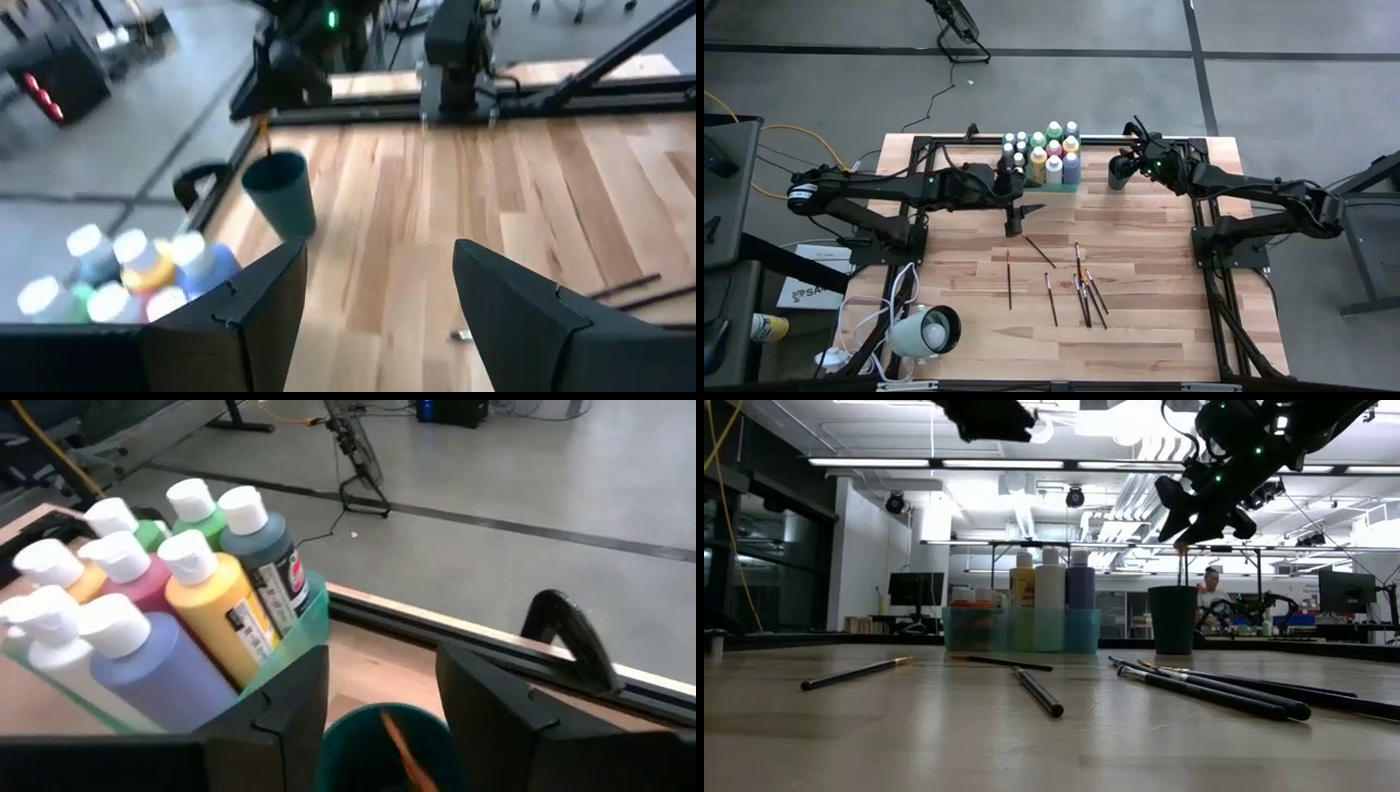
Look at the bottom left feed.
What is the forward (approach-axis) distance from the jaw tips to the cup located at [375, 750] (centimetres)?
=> 6.6 centimetres
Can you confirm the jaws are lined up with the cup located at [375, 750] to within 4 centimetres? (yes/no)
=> no
